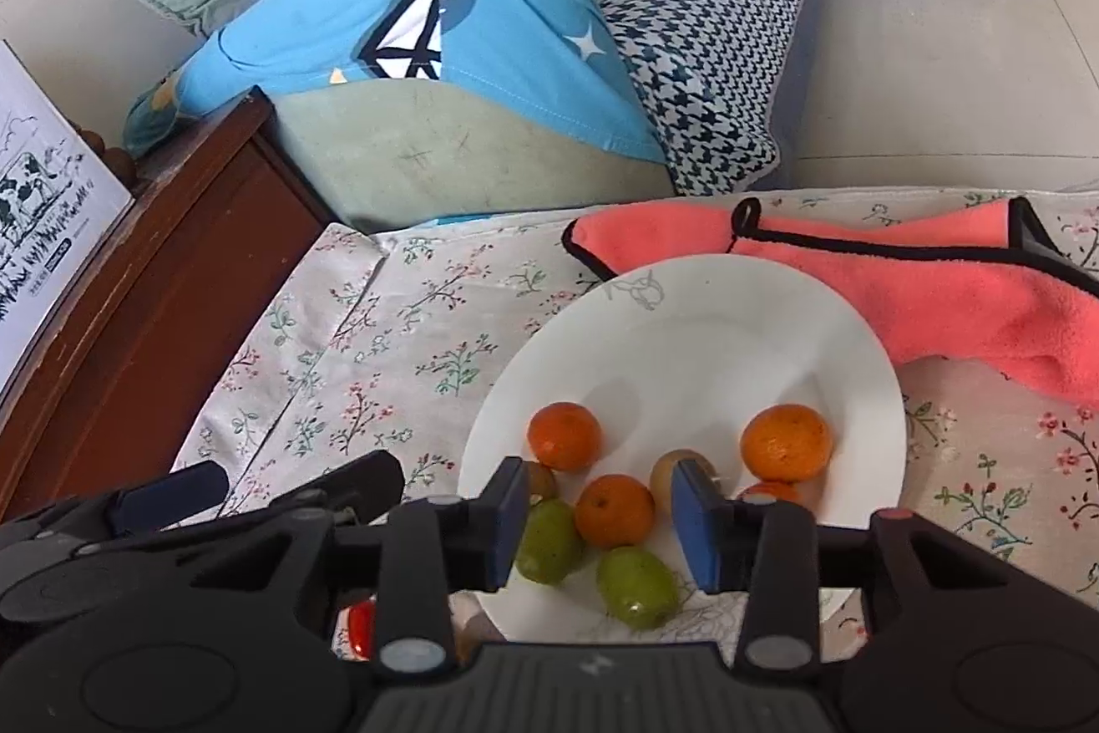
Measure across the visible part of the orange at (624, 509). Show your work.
Actual span ≈ 3.3 cm
Endpoints: (573, 516), (655, 505)
Apparent span = √((655 − 573)² + (516 − 505)²) = 83 px
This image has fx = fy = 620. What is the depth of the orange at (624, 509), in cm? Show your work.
Distance = focal length × actual span / apparent span = 620 × 3.3 / 83 = 24.7 cm
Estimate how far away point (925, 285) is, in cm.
21.9
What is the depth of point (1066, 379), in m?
0.186
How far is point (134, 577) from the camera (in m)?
0.096
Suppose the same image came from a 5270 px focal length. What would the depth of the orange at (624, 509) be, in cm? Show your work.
Distance = focal length × actual span / apparent span = 5270 × 3.3 / 83 = 209.5 cm
